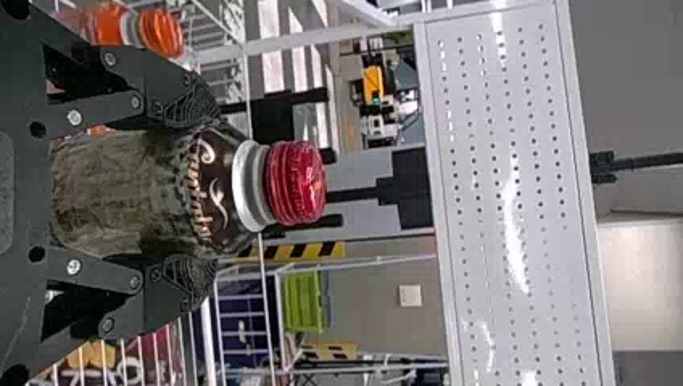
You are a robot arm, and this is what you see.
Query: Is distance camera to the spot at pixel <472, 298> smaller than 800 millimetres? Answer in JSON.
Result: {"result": true}
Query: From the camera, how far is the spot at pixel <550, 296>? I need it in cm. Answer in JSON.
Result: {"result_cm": 43.0}
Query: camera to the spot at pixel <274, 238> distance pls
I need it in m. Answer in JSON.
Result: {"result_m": 2.335}
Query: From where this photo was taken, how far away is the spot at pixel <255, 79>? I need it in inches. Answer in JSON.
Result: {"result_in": 116.7}
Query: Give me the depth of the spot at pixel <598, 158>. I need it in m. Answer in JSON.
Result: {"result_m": 1.203}
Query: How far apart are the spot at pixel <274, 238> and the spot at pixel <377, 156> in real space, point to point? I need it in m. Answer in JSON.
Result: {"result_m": 0.874}
